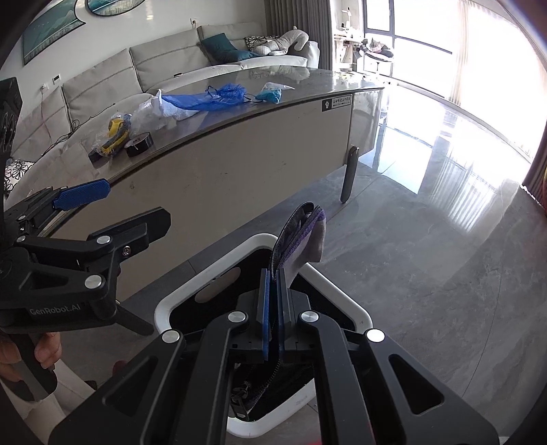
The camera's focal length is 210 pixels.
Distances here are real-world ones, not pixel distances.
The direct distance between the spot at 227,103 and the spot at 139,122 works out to 151 mm.
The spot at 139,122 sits 262 mm from the camera.
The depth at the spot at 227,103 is 283 mm.
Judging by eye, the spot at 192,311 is 259 mm from the camera.
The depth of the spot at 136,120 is 263 mm.
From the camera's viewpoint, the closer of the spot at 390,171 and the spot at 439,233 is the spot at 439,233.
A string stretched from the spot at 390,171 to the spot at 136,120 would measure 991 mm.
